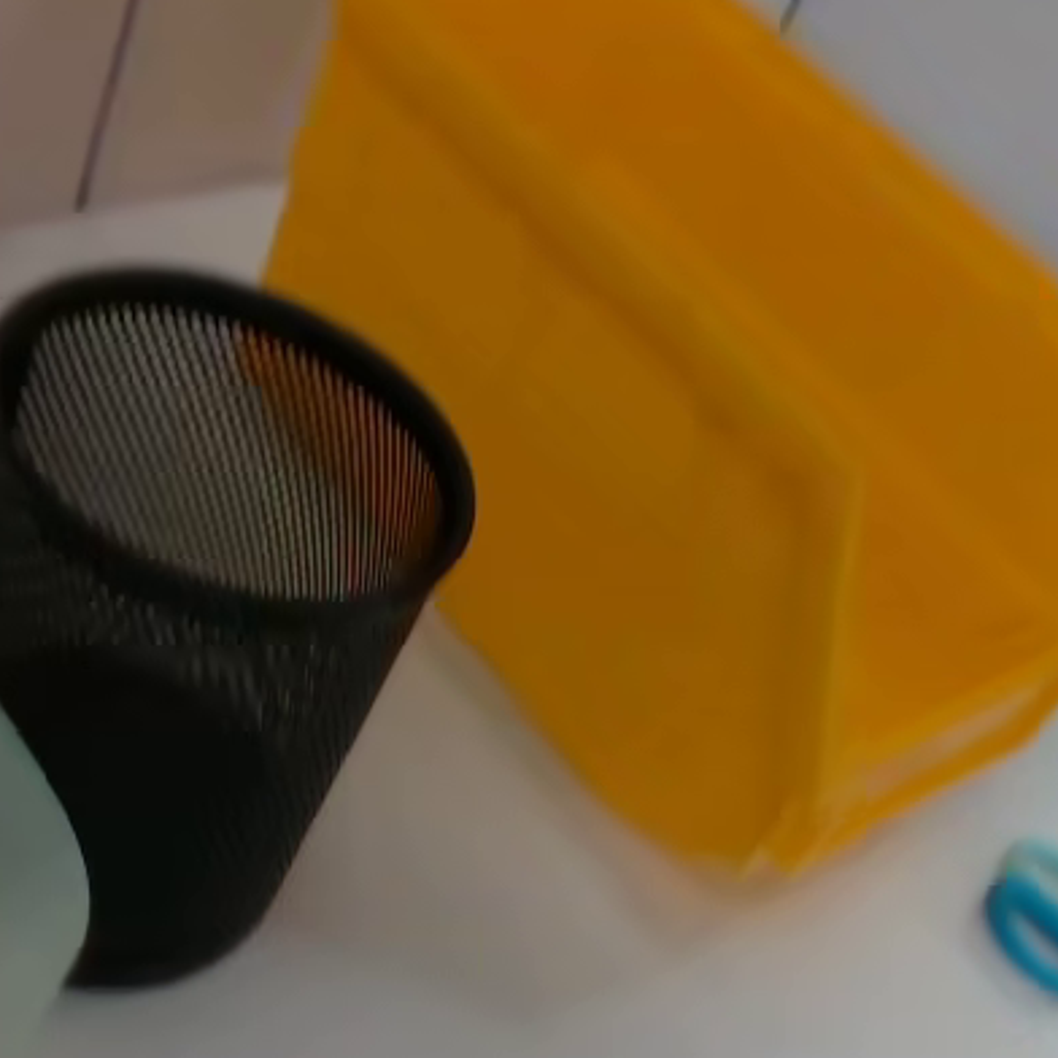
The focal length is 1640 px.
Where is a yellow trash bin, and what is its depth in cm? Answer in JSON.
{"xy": [819, 465], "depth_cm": 30.9}
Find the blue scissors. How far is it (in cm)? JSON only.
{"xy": [1045, 897], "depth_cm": 42.1}
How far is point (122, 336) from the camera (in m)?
0.287
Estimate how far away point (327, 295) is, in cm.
41.0
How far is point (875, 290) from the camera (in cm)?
43.7
